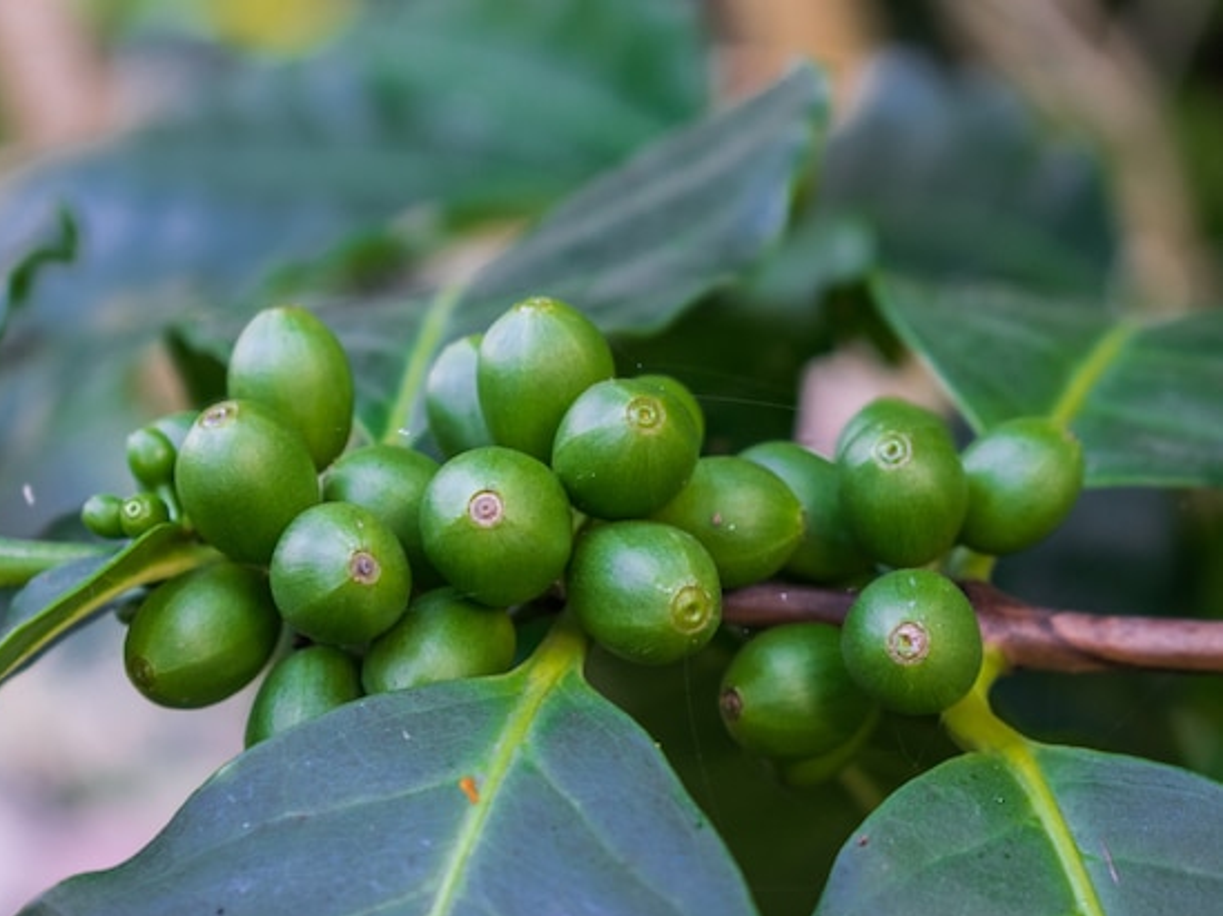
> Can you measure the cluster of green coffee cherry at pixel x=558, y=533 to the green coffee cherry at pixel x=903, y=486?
0.03 m
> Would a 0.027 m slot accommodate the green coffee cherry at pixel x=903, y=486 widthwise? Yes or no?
yes
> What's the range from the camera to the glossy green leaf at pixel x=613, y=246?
0.26 m
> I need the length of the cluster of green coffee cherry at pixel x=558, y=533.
0.09 m
